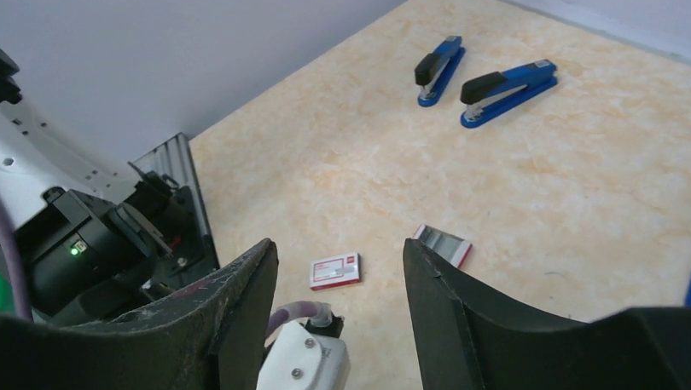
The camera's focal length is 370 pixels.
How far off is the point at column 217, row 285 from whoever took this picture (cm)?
9.3 centimetres

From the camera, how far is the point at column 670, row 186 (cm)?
39.8 centimetres

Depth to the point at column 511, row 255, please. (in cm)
42.0 centimetres

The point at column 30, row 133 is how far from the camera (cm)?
38.4 centimetres

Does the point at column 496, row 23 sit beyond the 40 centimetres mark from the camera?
Yes

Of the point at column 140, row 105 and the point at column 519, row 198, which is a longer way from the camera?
The point at column 140, row 105

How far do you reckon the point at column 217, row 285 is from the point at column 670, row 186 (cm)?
49.9 centimetres

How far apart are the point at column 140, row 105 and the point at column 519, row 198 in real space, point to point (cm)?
77.6 centimetres

